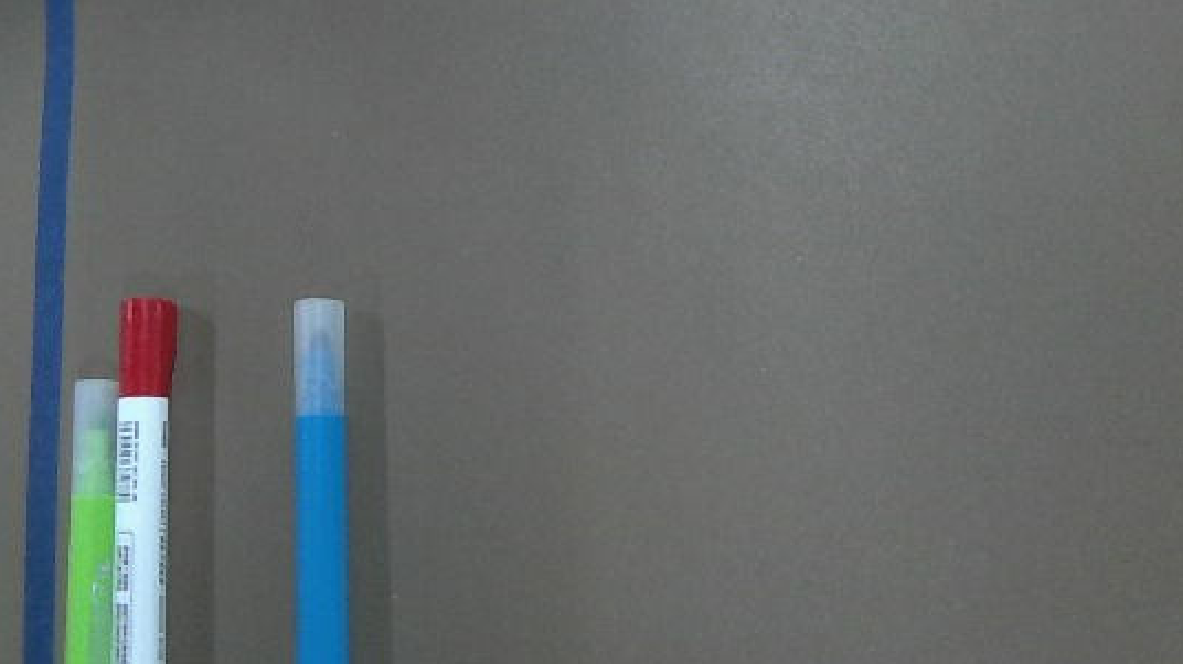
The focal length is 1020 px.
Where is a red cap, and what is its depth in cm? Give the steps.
Pixel: (148, 316)
Opposite edges: (148, 298), (148, 395)
Span in the image = 395 - 298 = 97 px
Physical span ~ 3.0 cm
Depth = focal length * physical span / span in the image = 1020 * 3.0 / 97 = 31.5 cm
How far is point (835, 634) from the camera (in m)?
0.290
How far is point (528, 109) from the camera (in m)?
0.324
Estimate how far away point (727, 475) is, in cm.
30.0
